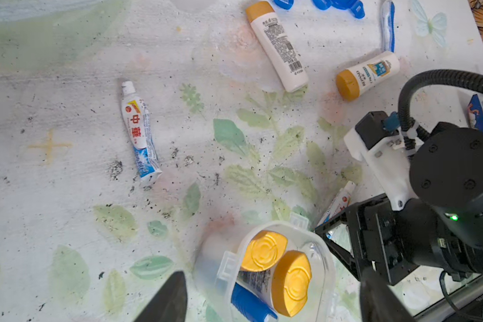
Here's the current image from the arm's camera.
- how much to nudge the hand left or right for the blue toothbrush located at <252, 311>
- Left 1.9 centimeters
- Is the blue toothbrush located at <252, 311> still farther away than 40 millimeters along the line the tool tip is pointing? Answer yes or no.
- Yes
